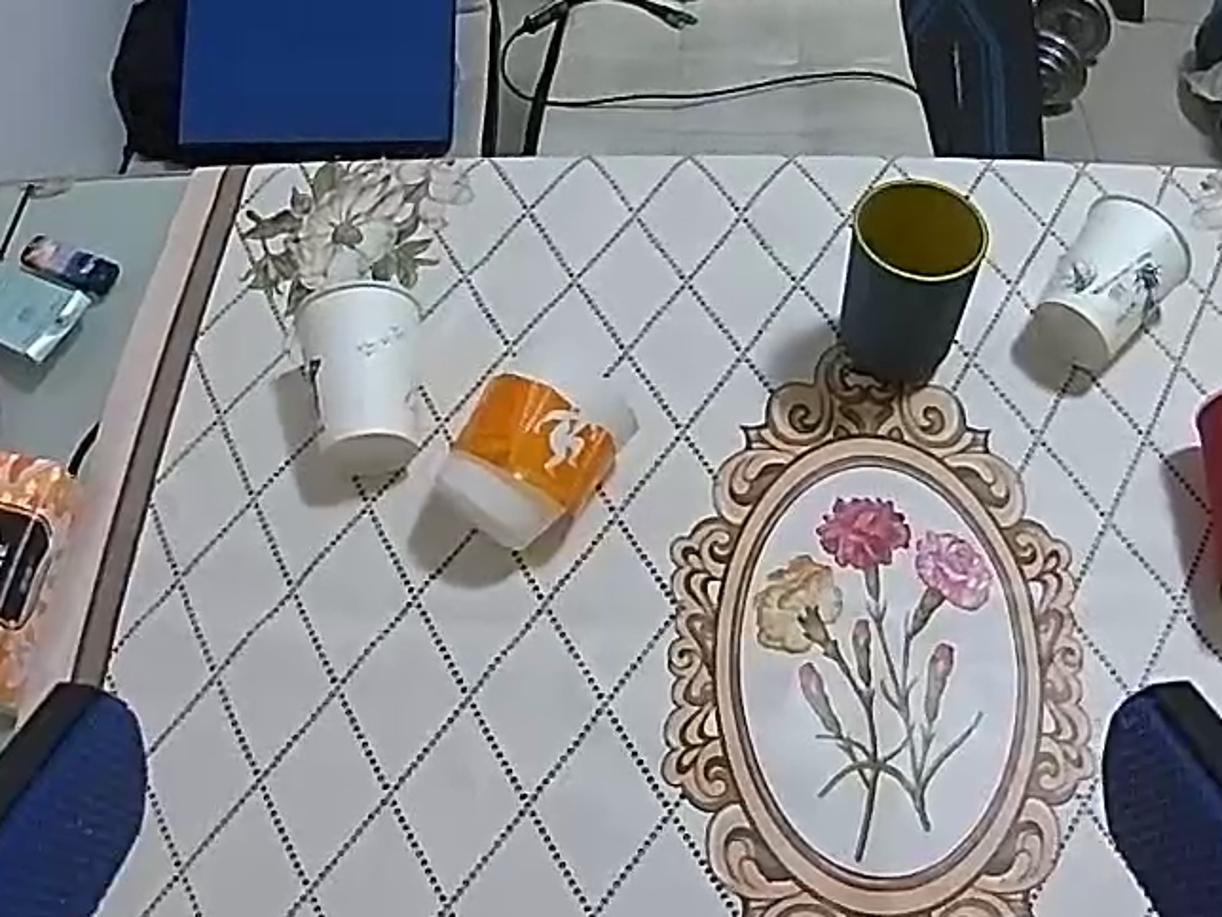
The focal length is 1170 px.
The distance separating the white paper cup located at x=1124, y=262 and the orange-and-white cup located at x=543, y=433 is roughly 13.4 inches.
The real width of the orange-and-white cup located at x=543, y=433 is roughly 2.9 inches.
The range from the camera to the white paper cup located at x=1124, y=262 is 24.4 inches.
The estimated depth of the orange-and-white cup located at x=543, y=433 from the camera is 22.1 inches.
